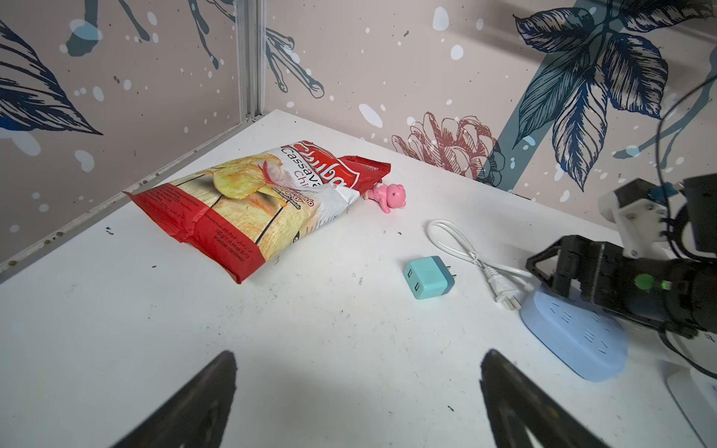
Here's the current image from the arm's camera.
| estimated depth of the blue socket block at pixel (574,336) | 270 mm |
| the blue socket block at pixel (574,336) → the worktop at pixel (310,368) length | 278 mm |
| straight-line distance pixel (374,118) to the teal plug at pixel (428,277) | 396 mm |
| pixel (311,132) z-depth | 539 mm |
| depth order pixel (583,314) vs the worktop at pixel (310,368) - farther | Pixel (583,314) |
| pixel (336,72) minus pixel (295,289) depth | 270 mm |
| depth reading for the teal plug at pixel (428,277) | 291 mm |
